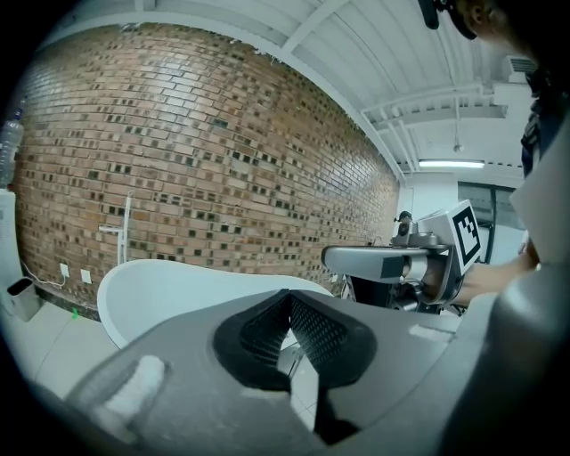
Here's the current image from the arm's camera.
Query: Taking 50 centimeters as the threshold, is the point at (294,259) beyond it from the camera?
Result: yes
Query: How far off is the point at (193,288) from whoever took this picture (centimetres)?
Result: 65.8
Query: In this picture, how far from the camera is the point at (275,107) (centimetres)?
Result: 84.4
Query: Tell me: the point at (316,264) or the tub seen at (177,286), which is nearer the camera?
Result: tub seen at (177,286)
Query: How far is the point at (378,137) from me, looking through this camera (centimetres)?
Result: 156.5
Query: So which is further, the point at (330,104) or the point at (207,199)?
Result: point at (330,104)
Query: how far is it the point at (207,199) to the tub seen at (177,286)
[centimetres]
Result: 54.1
